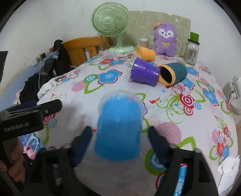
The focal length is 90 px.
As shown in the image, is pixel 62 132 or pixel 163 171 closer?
pixel 163 171

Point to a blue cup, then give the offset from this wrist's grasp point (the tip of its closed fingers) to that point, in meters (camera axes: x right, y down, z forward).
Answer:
[118,128], offset (-0.002, -0.008, -0.026)

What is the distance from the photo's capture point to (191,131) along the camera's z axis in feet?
0.47

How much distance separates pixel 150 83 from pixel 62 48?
3.153 ft

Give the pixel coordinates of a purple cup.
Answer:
[143,74]

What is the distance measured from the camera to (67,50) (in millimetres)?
773

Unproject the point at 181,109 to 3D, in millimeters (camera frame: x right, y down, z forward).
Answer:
(146, 14, 186)

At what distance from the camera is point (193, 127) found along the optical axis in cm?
14.8

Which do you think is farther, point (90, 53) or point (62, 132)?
point (90, 53)

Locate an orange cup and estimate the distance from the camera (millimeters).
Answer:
[145, 53], 330 millimeters

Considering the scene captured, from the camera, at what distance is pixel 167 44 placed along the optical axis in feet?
1.27

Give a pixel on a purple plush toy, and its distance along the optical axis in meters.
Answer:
[165, 39], 0.374 meters

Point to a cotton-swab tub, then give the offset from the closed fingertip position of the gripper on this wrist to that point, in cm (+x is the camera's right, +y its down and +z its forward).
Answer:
[143, 42], offset (15.1, -42.4, 35.5)

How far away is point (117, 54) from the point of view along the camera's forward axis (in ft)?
1.55

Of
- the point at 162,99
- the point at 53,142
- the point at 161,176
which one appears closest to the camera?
the point at 161,176

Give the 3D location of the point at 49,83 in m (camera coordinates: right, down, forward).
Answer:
(-0.449, -0.128, 0.456)

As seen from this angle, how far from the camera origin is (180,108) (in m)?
0.19

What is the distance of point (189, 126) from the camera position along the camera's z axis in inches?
5.99

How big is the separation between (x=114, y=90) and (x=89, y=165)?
0.19 metres

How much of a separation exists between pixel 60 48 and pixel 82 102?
2.839 ft

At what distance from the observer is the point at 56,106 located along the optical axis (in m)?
0.11

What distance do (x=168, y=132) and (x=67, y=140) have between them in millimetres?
201

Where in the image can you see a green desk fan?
(111, 22)
